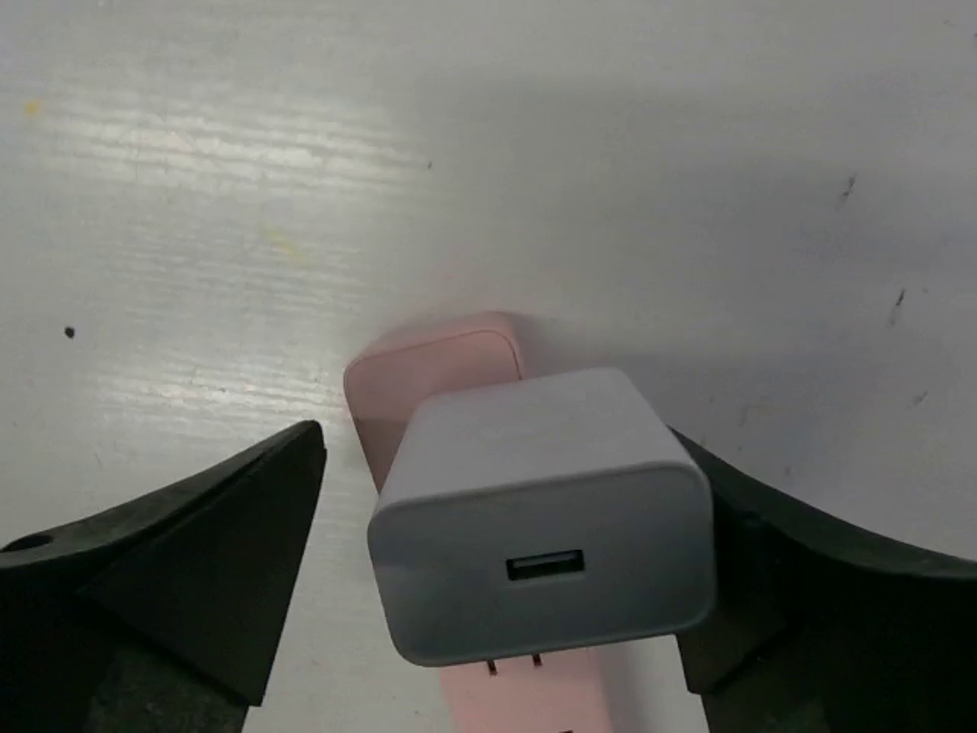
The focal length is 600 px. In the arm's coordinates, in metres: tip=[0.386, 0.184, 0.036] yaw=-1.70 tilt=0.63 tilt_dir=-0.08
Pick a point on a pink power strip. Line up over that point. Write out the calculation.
Pink power strip: pixel (547, 694)
Going straight down, the gripper lands at: (479, 437)
Offset right in the image ~ 0.019 m
Offset up in the image ~ -0.076 m
Image right, in the arm's axes = (cos(yaw), sin(yaw)) = (cos(-1.70), sin(-1.70)) = (-0.129, -0.992)
Image up, in the arm's axes = (-sin(yaw), cos(yaw)) = (0.992, -0.129)
Move = offset right * image right + offset up * image up = 0.019 * (-0.129, -0.992) + (-0.076) * (0.992, -0.129) = (-0.078, -0.009) m
Target = tip + move = (0.386, 0.184) + (-0.078, -0.009) = (0.308, 0.175) m
Length of the move = sqrt((-0.078)**2 + (-0.009)**2) = 0.079 m
Lined up already (within 0.02 m)? 0.079 >= 0.02, so no
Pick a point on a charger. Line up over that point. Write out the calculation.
Charger: pixel (541, 523)
Going straight down, the gripper lands at: (479, 437)
Offset right in the image ~ 0.014 m
Offset up in the image ~ 0.008 m, after correcting for the viewing angle (in raw pixels, the point is below the landing spot)
Image right, in the arm's axes = (cos(yaw), sin(yaw)) = (cos(-1.70), sin(-1.70)) = (-0.129, -0.992)
Image up, in the arm's axes = (-sin(yaw), cos(yaw)) = (0.992, -0.129)
Move = offset right * image right + offset up * image up = 0.014 * (-0.129, -0.992) + 0.008 * (0.992, -0.129) = (0.006, -0.015) m
Target = tip + move = (0.386, 0.184) + (0.006, -0.015) = (0.392, 0.169) m
Length of the move = sqrt(0.006**2 + (-0.015)**2) = 0.016 m
Lined up already (within 0.02 m)? 0.016 < 0.02, so yes
